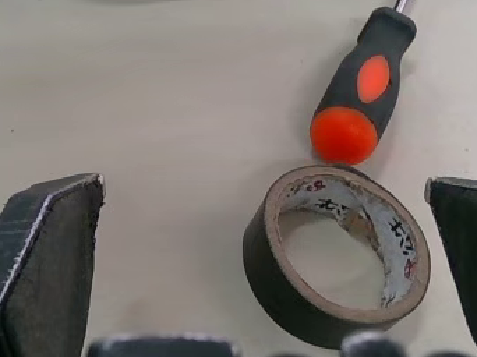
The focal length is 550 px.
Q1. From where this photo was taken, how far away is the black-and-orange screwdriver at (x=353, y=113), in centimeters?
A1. 17.8 cm.

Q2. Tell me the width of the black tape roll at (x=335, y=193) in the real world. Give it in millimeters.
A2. 48 mm.

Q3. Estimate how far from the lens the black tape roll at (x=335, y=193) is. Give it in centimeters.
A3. 16.7 cm.

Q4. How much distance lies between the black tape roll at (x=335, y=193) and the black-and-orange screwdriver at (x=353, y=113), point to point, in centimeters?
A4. 2.9 cm.

